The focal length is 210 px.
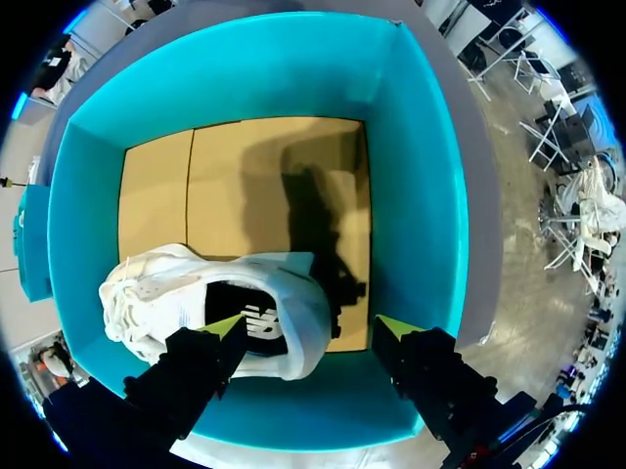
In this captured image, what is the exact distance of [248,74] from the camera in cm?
13.6

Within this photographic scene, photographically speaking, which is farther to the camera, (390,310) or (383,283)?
(383,283)

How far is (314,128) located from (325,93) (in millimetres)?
49

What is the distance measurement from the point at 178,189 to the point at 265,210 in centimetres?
11.9

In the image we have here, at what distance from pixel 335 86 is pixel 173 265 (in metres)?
0.23

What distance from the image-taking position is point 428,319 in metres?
0.10

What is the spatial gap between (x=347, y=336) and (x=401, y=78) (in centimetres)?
25.4

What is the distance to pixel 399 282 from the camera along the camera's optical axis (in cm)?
14.7

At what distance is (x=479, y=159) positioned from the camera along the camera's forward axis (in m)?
0.22

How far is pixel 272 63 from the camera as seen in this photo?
0.12m

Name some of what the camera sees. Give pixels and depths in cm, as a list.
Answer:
- box (430, 195): 10.1 cm

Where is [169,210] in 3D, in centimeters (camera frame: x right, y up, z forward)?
(-17.6, 3.5, 21.2)

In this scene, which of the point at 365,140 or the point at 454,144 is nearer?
the point at 454,144

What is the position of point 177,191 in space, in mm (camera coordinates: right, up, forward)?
(-165, 59, 212)

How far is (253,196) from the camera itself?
0.702ft

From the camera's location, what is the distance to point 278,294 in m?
0.11

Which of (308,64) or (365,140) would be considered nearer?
(308,64)

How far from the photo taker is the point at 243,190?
214mm
